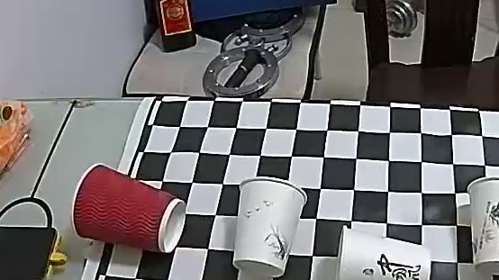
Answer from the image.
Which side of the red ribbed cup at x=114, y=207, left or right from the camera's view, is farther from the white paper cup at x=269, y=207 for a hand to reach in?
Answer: Left.
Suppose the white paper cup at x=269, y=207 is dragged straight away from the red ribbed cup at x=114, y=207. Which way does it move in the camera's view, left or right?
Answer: Right.
